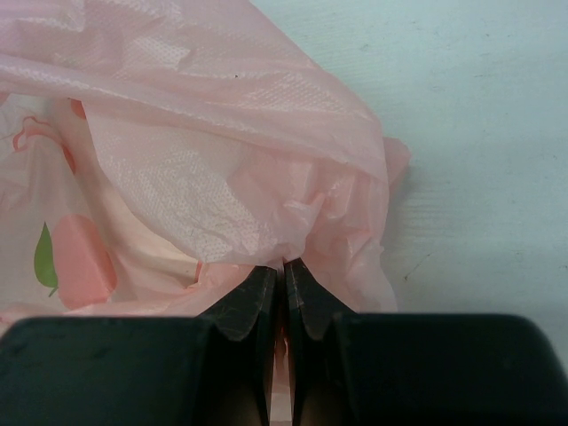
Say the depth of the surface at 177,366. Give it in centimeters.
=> 3.4 cm
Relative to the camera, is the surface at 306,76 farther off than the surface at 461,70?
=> no
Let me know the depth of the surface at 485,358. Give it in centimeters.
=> 3.0 cm
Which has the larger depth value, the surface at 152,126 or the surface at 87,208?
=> the surface at 87,208
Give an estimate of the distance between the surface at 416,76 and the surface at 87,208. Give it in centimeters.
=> 21.9 cm
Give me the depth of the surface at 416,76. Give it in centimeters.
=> 20.2 cm
